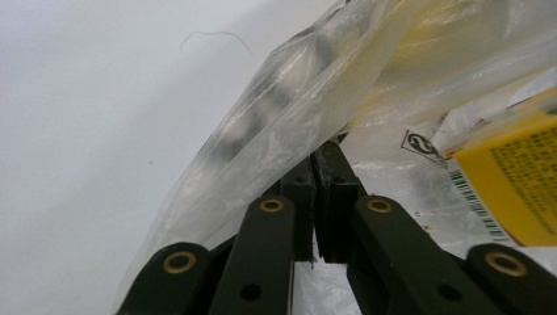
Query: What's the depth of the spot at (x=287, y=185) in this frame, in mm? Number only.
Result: 81
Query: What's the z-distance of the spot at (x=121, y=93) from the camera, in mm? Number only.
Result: 107
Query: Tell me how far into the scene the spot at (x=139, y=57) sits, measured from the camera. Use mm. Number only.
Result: 113
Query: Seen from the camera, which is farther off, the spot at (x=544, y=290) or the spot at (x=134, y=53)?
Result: spot at (x=134, y=53)
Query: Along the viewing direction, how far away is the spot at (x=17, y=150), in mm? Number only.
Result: 92
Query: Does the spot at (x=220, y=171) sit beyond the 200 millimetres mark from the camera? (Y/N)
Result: N
